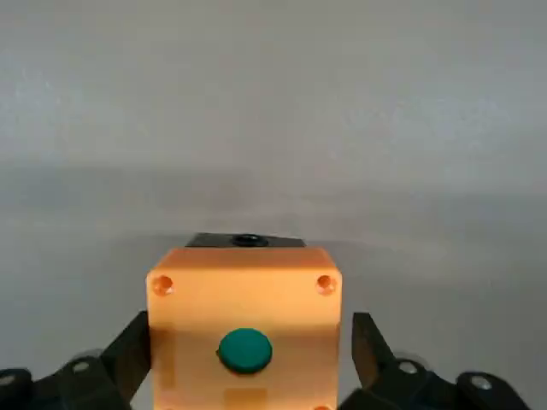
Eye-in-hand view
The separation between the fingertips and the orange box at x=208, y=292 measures 4.3 cm.
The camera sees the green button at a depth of 12.2 cm.
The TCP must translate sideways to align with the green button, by 0.2 cm left.
